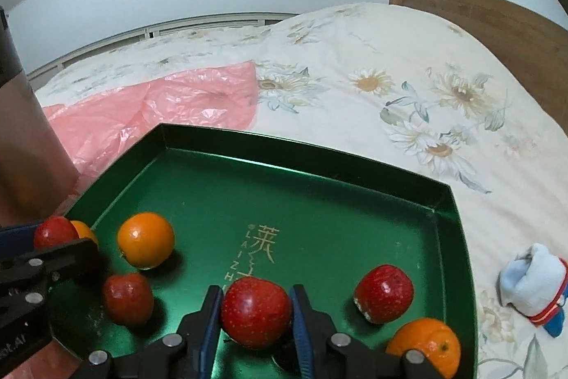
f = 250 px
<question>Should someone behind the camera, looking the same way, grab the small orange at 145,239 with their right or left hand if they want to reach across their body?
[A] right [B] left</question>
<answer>A</answer>
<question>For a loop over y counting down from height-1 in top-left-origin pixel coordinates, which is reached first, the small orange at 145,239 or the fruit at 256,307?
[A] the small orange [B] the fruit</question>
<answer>B</answer>
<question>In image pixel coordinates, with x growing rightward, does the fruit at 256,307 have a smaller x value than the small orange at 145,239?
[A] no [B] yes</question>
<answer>A</answer>
